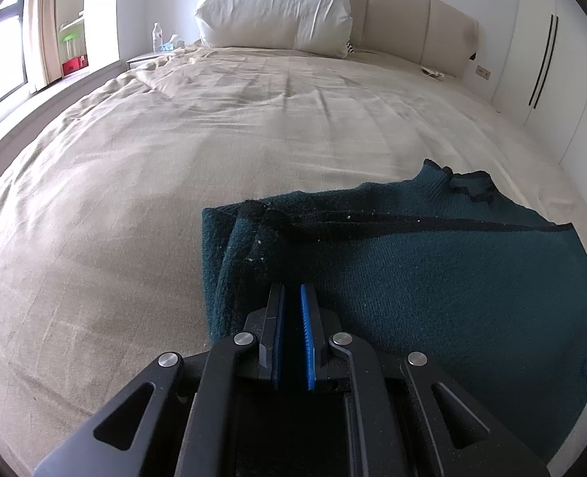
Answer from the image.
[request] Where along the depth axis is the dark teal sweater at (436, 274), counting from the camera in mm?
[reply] Approximately 129 mm.
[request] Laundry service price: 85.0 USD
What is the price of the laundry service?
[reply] The laundry service costs 85.0 USD.
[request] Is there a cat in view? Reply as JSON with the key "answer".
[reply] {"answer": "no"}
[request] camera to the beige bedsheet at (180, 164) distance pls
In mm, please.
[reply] I'd say 183 mm.
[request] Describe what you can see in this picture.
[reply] A black two-fingered gripper is positioned over a dark teal piece of fabric, in a room with pale walls.
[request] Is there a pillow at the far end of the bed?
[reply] Yes, there is a pillow at the far end of the bed.
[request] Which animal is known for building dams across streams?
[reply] The beaver
